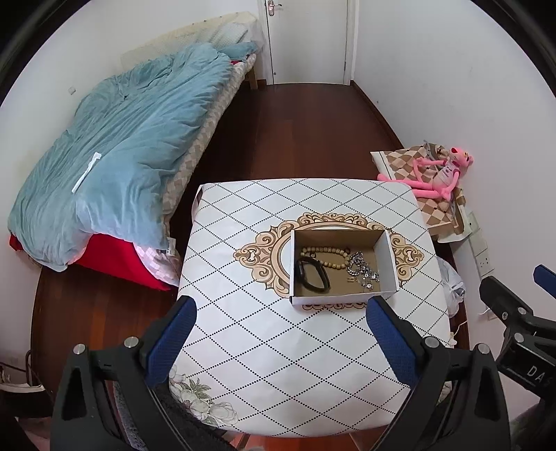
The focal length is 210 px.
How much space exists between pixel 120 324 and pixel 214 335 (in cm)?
84.4

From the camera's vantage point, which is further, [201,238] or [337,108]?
[337,108]

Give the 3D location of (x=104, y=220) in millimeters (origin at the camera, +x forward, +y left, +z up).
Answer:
(372, 408, 37)

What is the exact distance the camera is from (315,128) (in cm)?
142.6

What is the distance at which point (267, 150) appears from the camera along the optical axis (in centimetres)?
131.1

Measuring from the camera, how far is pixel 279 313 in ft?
1.223

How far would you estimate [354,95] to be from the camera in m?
1.778

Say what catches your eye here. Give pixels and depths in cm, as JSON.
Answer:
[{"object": "small worktop", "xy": [264, 347], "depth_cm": 34.2}, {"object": "rumpled pale blue quilt", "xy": [114, 149], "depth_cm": 41.8}]

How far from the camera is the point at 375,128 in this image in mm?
1423

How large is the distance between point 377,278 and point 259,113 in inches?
66.49

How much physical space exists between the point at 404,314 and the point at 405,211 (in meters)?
0.256

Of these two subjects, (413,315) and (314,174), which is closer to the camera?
(413,315)

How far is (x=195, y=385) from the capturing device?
0.303 meters

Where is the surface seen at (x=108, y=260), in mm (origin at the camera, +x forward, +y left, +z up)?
(560, 592, -86)

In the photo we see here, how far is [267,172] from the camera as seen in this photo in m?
1.198

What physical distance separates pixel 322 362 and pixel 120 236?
522mm

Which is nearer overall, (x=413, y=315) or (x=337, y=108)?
(x=413, y=315)

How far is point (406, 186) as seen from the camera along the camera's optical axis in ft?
1.679
